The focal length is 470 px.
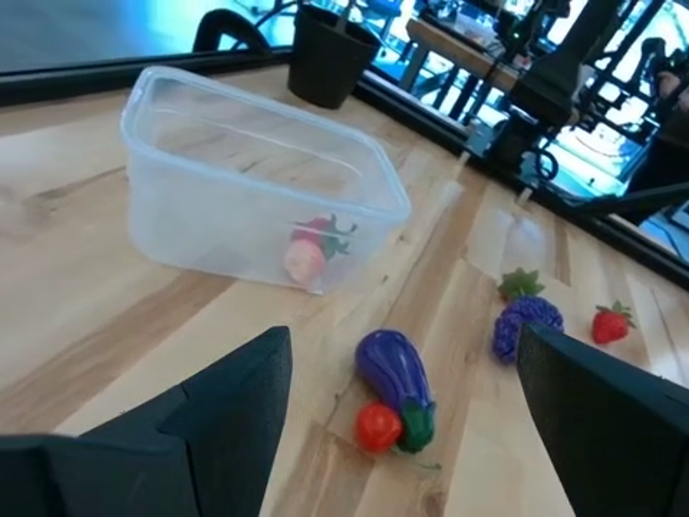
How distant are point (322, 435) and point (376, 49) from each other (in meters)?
0.532

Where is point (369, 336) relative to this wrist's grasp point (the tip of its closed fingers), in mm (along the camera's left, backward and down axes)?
(-2, -179, 28)

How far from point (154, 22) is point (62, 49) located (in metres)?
0.995

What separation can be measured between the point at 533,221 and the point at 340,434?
492mm

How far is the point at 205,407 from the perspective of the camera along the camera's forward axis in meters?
0.067

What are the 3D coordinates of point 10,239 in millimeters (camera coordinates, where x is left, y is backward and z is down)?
(187, -263, -11)

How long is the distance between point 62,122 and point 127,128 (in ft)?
0.572

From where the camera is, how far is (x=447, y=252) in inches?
18.28

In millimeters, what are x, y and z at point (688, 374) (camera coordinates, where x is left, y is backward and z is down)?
(-365, -476, 123)

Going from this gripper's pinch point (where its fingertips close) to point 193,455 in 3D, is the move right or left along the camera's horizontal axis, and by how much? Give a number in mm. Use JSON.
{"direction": "left", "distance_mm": 33}

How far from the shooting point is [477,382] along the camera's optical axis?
33.0cm

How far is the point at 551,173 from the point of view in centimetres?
73.4

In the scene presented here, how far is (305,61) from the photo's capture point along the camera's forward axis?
2.034 feet

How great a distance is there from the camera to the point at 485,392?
32.6 cm

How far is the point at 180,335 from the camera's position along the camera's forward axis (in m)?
0.260

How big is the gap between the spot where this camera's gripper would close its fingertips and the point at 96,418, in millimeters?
168

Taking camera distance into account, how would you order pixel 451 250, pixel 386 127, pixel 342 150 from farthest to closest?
pixel 386 127
pixel 451 250
pixel 342 150

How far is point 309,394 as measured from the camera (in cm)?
26.5

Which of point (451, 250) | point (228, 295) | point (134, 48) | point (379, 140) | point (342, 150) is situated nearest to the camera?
point (228, 295)

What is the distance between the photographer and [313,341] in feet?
0.976

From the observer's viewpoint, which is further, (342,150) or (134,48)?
(134,48)

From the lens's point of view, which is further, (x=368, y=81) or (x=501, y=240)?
(x=368, y=81)

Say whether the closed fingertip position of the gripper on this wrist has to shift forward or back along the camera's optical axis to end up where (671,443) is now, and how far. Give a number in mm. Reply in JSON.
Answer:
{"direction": "back", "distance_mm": 51}

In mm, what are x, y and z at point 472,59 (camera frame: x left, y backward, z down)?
(-564, -2020, -871)

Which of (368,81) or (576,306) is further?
(368,81)

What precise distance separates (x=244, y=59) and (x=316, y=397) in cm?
52.6

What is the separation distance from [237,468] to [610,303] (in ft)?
1.865
